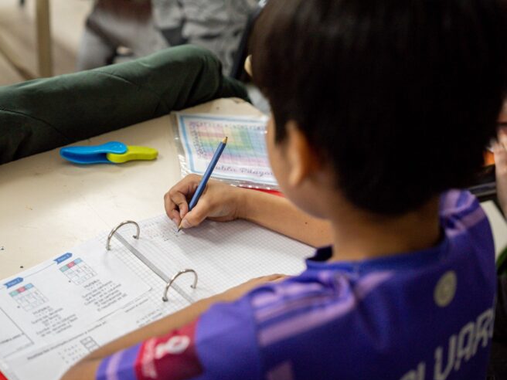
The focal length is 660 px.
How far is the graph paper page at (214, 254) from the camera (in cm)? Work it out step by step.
Endpoints: (118, 240), (313, 250)
Actual size ≈ 29.2 cm
Apparent size = √((313 - 118)² + (250 - 240)²) = 195 px
Distance = focal length × actual size / apparent size = 660 × 29.2 / 195 = 98.8 cm
